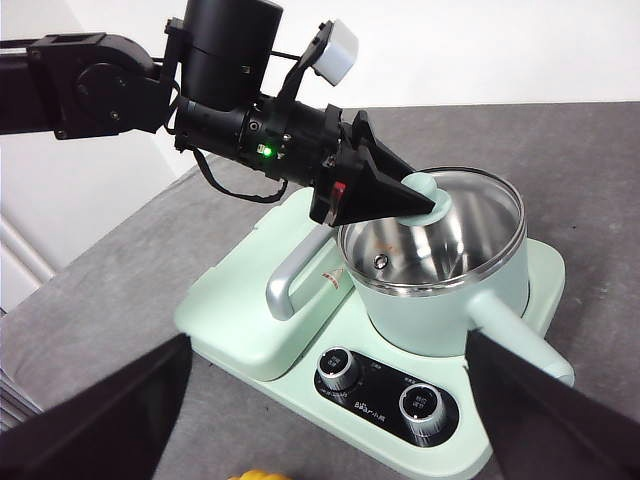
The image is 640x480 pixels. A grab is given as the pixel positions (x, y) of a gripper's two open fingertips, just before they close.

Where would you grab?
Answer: [[378, 426], [470, 396]]

